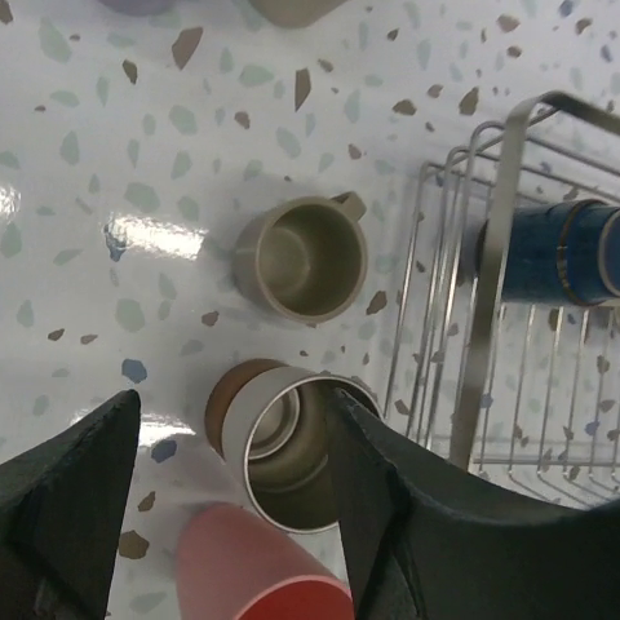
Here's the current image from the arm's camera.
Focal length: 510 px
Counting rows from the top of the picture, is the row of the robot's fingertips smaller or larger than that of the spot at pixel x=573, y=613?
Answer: The row number is smaller for the robot's fingertips.
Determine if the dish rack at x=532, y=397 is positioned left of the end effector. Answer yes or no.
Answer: no
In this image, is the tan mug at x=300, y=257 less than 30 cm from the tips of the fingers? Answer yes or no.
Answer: yes
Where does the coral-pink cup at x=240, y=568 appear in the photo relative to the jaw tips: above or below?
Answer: The coral-pink cup at x=240, y=568 appears below the jaw tips in the photo.
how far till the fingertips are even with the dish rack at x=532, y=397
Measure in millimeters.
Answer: Still 140 mm.
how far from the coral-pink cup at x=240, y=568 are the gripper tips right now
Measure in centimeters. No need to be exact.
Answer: About 12 cm from the coral-pink cup at x=240, y=568.
